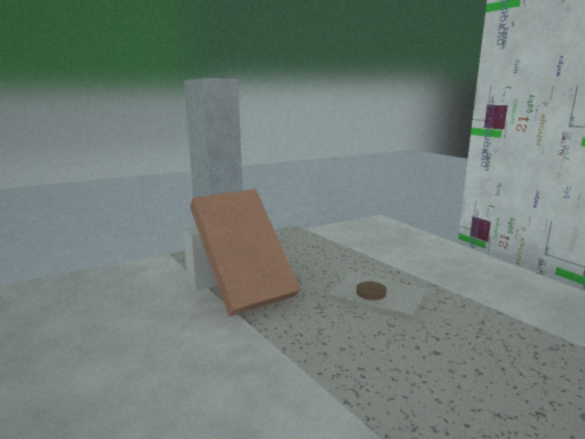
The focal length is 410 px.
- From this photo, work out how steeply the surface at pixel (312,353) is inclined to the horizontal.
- 0°
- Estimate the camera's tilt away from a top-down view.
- 73°
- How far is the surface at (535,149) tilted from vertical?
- 0°
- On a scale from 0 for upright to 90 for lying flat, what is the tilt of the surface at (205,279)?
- 0°
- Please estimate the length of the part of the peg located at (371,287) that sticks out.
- 0.008 m
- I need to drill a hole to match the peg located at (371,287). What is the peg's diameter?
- 0.037 m
